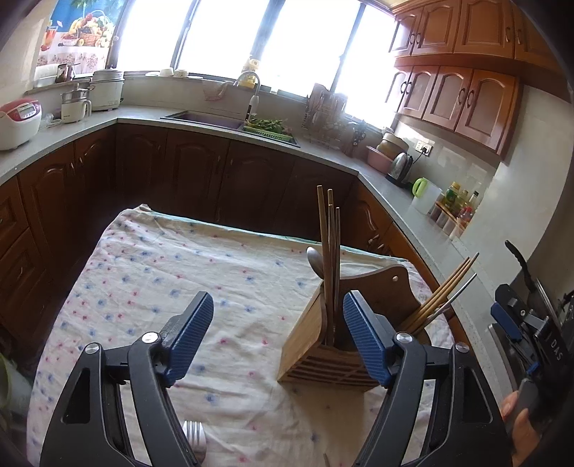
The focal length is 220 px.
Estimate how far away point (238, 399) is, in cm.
21.0
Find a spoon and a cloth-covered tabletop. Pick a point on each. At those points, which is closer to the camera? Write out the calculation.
Spoon: at (316, 260), depth ≈ 20.7 cm
Cloth-covered tabletop: at (172, 273), depth ≈ 33.2 cm
Comparison: 20.7 < 33.2
Answer: spoon
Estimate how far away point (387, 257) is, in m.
0.563
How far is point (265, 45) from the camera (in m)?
1.251
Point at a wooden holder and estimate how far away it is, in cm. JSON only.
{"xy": [305, 345], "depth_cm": 19.7}
